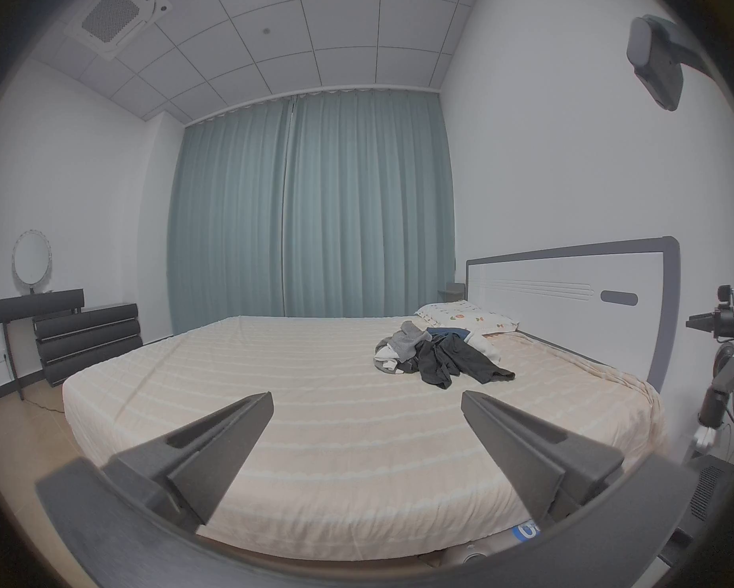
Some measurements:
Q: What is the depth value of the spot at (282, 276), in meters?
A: About 1.928 meters
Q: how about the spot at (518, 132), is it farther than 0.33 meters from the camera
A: Yes
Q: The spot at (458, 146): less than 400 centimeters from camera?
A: Yes
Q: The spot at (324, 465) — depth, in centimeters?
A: About 30.0 centimeters
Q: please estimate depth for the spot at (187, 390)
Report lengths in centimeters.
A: About 46.8 centimeters
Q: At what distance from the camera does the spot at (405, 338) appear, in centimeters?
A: About 71.4 centimeters
